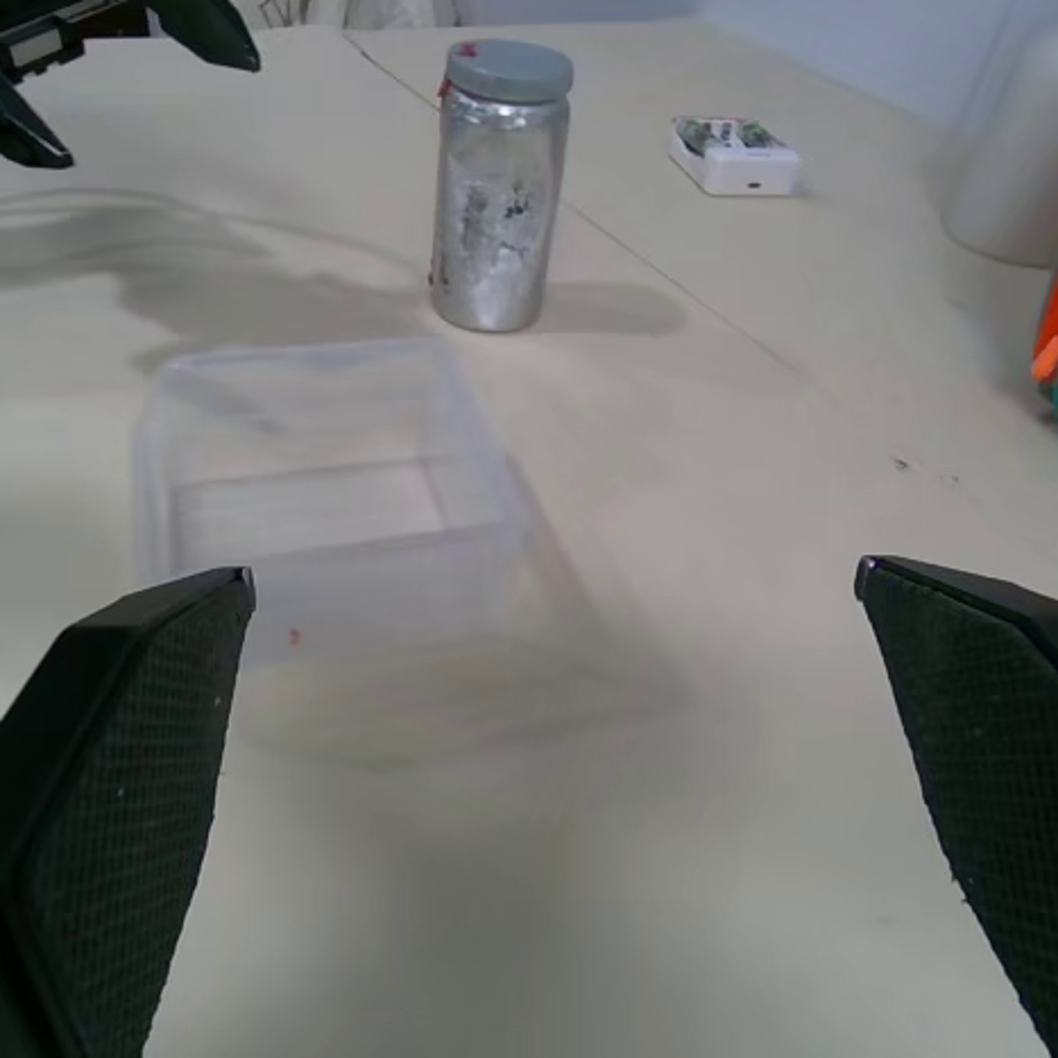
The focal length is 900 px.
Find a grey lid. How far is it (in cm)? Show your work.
Position in the image: (501, 71)
Edge pixels: (447, 72), (572, 72)
Span in pixels = 572 - 447 = 125 px
True span: about 4.8 cm
Depth = focal length * true span / span in pixels = 900 * 4.8 / 125 = 34.6 cm
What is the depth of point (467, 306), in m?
0.402
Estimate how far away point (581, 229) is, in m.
0.501
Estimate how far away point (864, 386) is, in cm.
40.8
